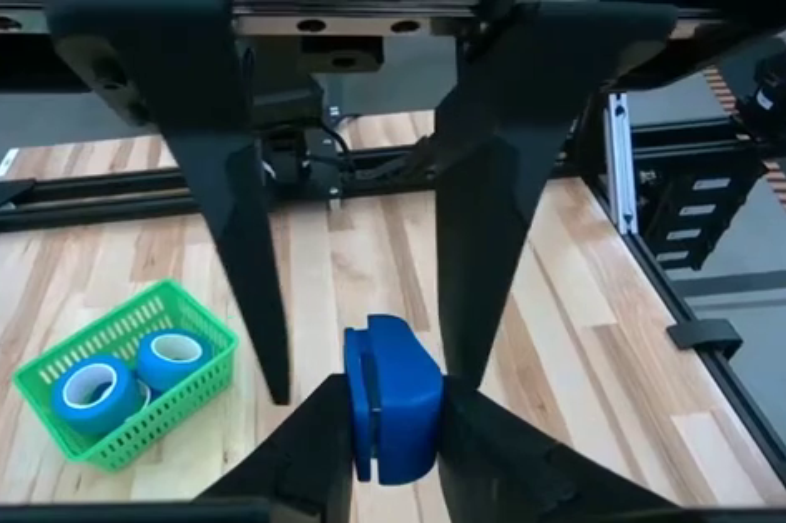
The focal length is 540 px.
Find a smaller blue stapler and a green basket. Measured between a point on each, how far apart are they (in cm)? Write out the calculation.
Smaller blue stapler: pixel (389, 399), depth ~ 8.9 cm
Green basket: pixel (123, 386), depth ~ 42.7 cm
Difference in the image plane ~ 19.3 cm
Depth difference = 42.7 - 8.9 = 33.8 cm
Total distance = sqrt(difference in the image plane**2 + depth difference**2) = sqrt(19.3**2 + 33.8**2) = 38.9 cm
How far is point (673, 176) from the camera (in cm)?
67.1
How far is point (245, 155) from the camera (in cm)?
9.9
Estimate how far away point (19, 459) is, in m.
0.44
